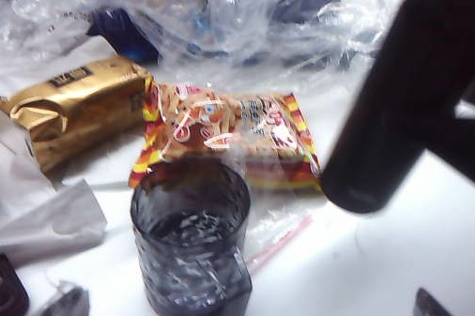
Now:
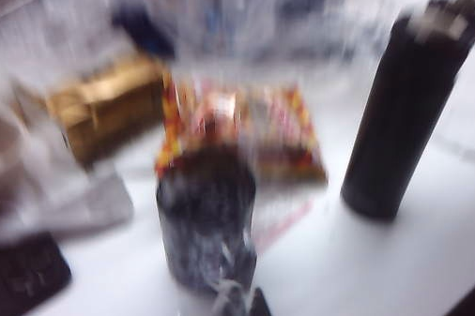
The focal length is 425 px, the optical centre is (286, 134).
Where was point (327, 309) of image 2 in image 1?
out of view
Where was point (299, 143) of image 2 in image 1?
[296, 153]
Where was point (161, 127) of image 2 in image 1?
[141, 136]
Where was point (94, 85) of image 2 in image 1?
[65, 89]
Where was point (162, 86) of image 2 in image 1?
[144, 91]
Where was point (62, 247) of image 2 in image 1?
[19, 271]
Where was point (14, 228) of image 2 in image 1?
out of view
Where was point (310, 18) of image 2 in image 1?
[305, 18]
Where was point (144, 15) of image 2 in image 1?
[124, 16]
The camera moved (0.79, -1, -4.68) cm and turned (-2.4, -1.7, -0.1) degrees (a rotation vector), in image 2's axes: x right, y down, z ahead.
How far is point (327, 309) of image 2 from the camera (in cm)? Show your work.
In image 1: out of view, so can't triangulate
Depth by eye ≈ 37.0 cm
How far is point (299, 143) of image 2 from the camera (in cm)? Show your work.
In image 1: (296, 153)
Lens distortion: small
Without the rotation = (296, 153) rotated by (2.4, 1.7, 0.1) degrees = (309, 135)
Shift in x = 309 - 299 = 10 px
Pixels from centre = 309 - 286 = 23 px
Depth = (focal length * move right - pixels from centre * move ahead) / shift = (425 * 0.79 - 23 * (-4.68)) / 10 = (335.75 - (-107.64)) / 10 = 443.39 / 10 = 44.3 cm
